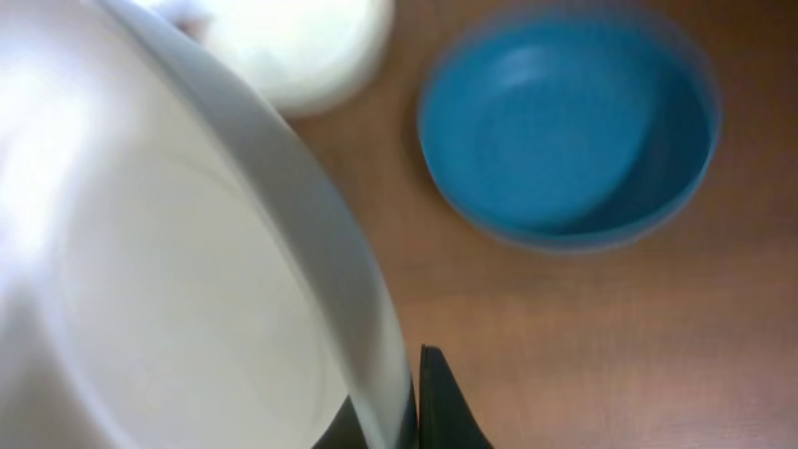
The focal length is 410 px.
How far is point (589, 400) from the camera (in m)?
0.272
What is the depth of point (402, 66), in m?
0.406
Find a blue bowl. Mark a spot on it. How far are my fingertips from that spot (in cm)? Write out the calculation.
Where the fingertips would meet: pixel (394, 371), depth ≈ 9.5 cm
Blue bowl: pixel (569, 116), depth ≈ 34.4 cm
Forward = object depth − fingertip depth = 34.4 − 9.5 = 24.9 cm
Right of the fingertips ≈ 14.8 cm
Down from the fingertips ≈ -12.5 cm
Total distance = √(forward² + right² + down²) = √(24.9² + 14.8² + (-12.5)²) = 31.5 cm
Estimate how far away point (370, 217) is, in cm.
35.4
